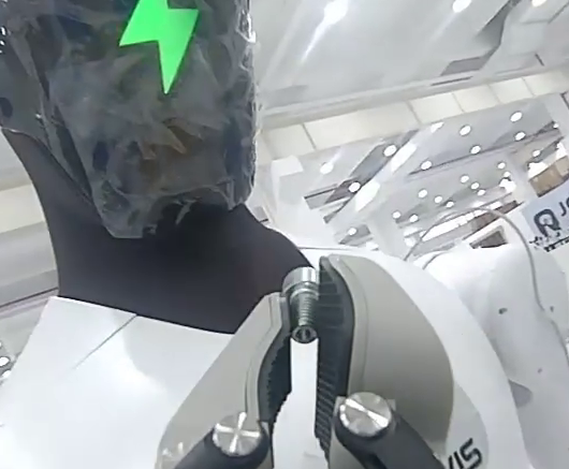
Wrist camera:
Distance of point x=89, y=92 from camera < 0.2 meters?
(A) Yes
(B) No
(B)
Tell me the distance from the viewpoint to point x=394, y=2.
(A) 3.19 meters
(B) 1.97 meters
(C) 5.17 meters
(C)
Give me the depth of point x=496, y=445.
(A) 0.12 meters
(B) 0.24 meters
(B)
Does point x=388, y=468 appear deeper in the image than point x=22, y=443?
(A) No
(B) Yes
(A)
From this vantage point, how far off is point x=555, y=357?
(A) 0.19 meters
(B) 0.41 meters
(B)
